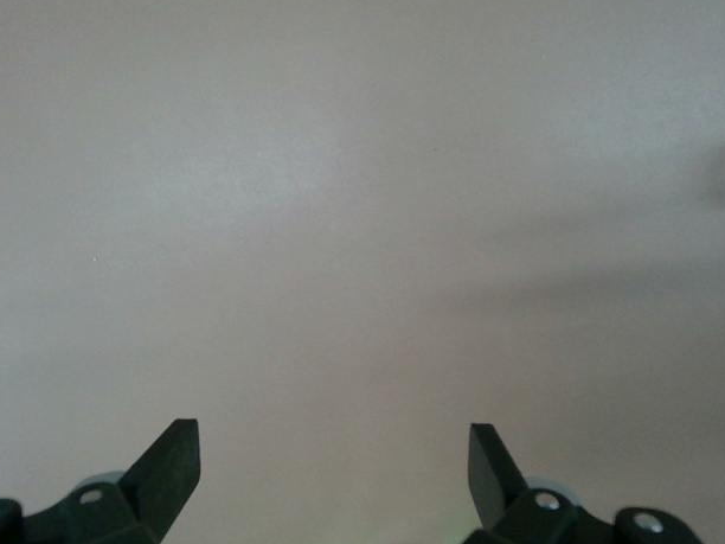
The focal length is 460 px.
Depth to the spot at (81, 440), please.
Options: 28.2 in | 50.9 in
28.2 in

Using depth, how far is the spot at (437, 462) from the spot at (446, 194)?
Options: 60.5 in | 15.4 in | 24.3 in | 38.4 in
15.4 in

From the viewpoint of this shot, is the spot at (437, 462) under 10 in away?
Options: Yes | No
No

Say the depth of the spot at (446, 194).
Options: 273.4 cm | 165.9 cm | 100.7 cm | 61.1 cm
61.1 cm

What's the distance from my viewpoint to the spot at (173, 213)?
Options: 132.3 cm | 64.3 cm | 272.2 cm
64.3 cm

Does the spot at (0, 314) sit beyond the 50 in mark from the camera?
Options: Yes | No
No

